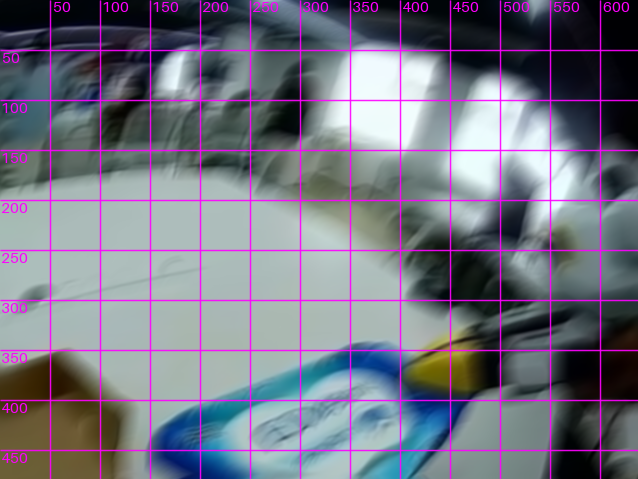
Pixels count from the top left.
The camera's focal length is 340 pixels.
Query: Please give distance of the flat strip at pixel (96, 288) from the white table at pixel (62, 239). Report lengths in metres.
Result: 0.186 m.
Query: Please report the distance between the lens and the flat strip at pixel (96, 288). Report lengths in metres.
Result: 0.387 m.
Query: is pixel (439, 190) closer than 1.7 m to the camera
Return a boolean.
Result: False
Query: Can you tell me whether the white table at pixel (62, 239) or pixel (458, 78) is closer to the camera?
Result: The white table at pixel (62, 239).
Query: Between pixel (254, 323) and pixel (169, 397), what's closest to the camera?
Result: Pixel (169, 397).
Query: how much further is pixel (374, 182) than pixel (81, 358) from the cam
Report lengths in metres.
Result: 4.520 m.
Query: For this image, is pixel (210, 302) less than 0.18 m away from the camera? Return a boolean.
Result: False
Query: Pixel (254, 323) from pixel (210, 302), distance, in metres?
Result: 0.069 m.
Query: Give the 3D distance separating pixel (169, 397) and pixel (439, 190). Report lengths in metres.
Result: 4.396 m.
